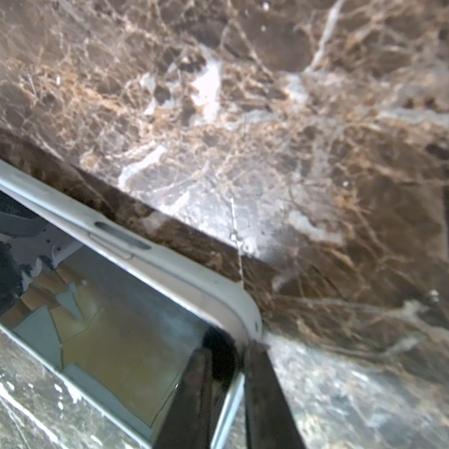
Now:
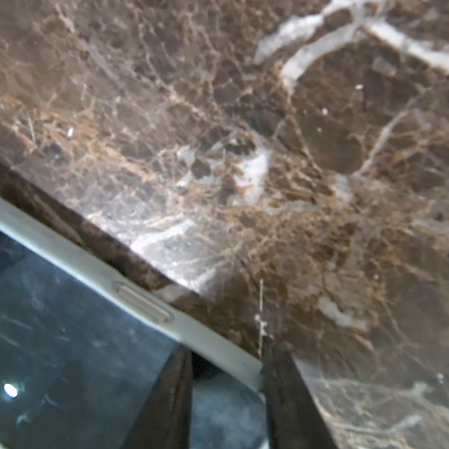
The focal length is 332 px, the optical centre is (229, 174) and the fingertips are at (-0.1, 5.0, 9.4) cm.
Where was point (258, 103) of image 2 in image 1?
[201, 14]
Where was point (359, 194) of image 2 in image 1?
[315, 93]
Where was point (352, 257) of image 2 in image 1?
[316, 164]
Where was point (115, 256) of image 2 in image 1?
[109, 189]
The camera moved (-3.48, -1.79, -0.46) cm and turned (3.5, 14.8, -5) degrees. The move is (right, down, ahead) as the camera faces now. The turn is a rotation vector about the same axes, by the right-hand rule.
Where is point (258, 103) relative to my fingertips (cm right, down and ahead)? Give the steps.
Match in image 1: (201, 14)
Lens distortion: small
Corrected for the turn = (201, 14) rotated by (-3.5, -14.8, 5) degrees = (127, 25)
Parallax in x = 127 - 258 = -131 px
Pixels from centre = 127 - 229 = -102 px
Depth = (focal length * move right - pixels from centre * move ahead) / parallax = (332 * (-3.48) - (-102) * (-0.46)) / (-131) = (-1155.36 - 46.92) / (-131) = -1202.28 / (-131) = 9.2 cm
Right of the camera = (x - centre x) * depth / focal length = (258 - 229) * 9.2 / 332 = 0.8 cm
Down from the camera = (y - centre y) * depth / focal length = (103 - 174) * 9.2 / 332 = -2.0 cm
Offset = (right, down, depth) - fingertips = (0.8, -2.0, 9.2) - (-0.1, 5.0, 9.4) = (0.9, -7.0, -0.2) cm
Would closing now pinch that exact spot? no
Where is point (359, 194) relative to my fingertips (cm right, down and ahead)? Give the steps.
Match in image 1: (315, 93)
Lens distortion: small
Corrected for the turn = (315, 93) rotated by (-3.5, -14.8, 5) degrees = (232, 120)
Parallax in x = 232 - 359 = -127 px
Pixels from centre = 232 - 229 = 3 px
Depth = (focal length * move right - pixels from centre * move ahead) / parallax = (332 * (-3.48) - 3 * (-0.46)) / (-127) = (-1155.36 - (-1.38)) / (-127) = -1153.98 / (-127) = 9.1 cm
Right of the camera = (x - centre x) * depth / focal length = (359 - 229) * 9.1 / 332 = 3.6 cm
Down from the camera = (y - centre y) * depth / focal length = (194 - 174) * 9.1 / 332 = 0.5 cm
Offset = (right, down, depth) - fingertips = (3.6, 0.5, 9.1) - (-0.1, 5.0, 9.4) = (3.7, -4.5, -0.3) cm
Would closing now pinch that exact spot? no
